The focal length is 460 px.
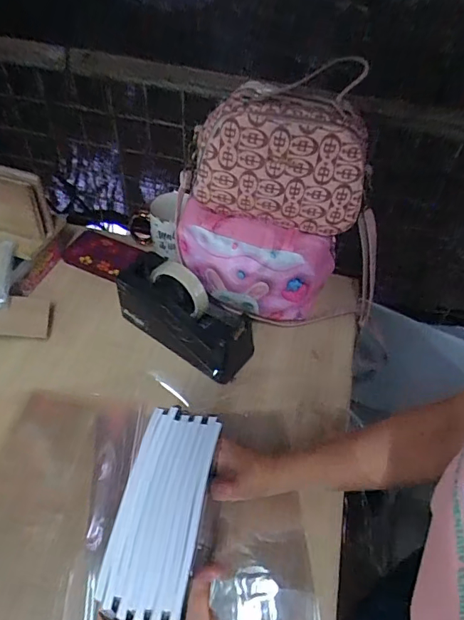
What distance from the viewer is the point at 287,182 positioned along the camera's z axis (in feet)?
2.013

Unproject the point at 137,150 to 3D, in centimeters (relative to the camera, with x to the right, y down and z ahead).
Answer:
(-17.1, -28.9, 83.5)

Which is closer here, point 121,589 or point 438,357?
point 121,589

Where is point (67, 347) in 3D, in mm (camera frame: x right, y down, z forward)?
(-248, 56, 697)

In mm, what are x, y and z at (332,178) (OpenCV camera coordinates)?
(132, -172, 605)

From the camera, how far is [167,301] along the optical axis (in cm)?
67.1

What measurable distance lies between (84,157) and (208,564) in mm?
734

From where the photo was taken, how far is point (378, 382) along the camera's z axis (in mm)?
993

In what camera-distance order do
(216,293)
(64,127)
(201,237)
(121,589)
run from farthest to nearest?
1. (64,127)
2. (216,293)
3. (201,237)
4. (121,589)

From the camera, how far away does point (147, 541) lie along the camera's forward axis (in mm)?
359

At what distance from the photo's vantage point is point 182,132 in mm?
755

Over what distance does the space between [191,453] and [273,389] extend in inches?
12.01

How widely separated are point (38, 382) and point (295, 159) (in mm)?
470

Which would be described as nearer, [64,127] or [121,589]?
[121,589]

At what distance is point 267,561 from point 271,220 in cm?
44.3

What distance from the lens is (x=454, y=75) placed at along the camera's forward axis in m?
0.639

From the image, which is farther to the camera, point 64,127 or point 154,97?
point 64,127

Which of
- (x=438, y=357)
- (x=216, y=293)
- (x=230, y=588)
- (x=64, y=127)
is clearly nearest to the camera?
(x=230, y=588)

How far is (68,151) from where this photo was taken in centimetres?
87.3

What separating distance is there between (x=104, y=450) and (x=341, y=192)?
1.544 feet

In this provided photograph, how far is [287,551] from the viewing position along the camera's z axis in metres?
0.543

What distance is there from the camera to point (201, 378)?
682 mm

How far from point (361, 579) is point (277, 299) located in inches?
21.34
